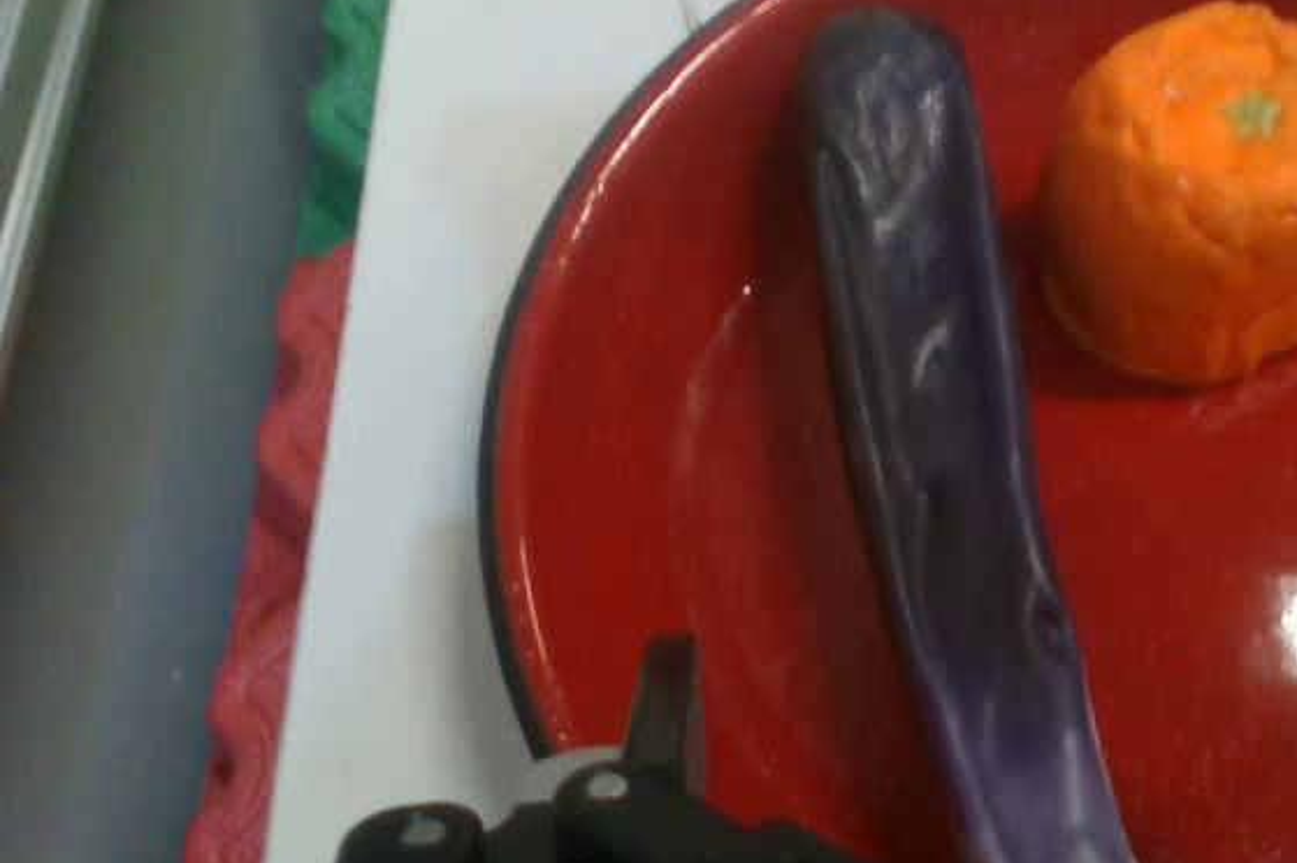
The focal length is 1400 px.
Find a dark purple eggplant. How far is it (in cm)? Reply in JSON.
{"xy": [929, 376], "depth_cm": 24.0}
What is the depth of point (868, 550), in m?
0.238
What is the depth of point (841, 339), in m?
0.249
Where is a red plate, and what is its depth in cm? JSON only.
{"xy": [674, 472], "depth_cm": 27.0}
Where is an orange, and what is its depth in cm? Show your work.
Location: (1221, 179)
Opposite edges: (1156, 382), (1279, 14)
Apparent size = sqrt((1279 - 1156)^2 + (382 - 14)^2) = 388 px
Physical size: about 6.7 cm
Distance = focal length * physical size / apparent size = 1400 * 6.7 / 388 = 24.2 cm
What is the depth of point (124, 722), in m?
0.521
